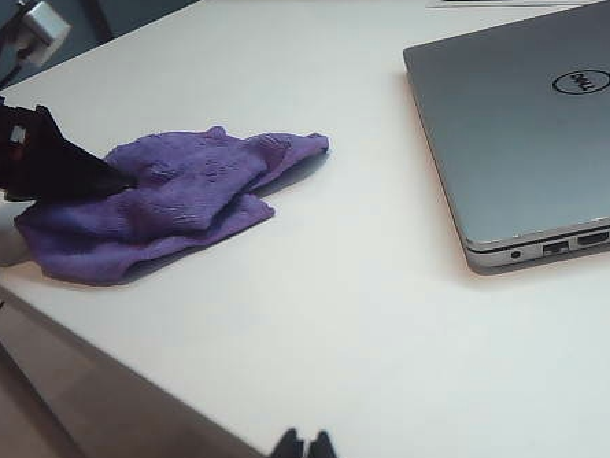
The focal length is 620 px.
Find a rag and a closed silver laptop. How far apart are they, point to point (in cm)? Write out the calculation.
Rag: pixel (183, 206), depth ≈ 41.5 cm
Closed silver laptop: pixel (592, 113), depth ≈ 40.6 cm
Offset in the image plane ≈ 27.6 cm
Depth offset = 41.5 - 40.6 = 0.9 cm
Distance = √(offset in the image plane² + depth offset²) = √(27.6² + 0.9²) = 27.6 cm
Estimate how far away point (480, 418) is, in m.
0.256
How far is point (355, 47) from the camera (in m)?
0.697
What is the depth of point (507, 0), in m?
0.725
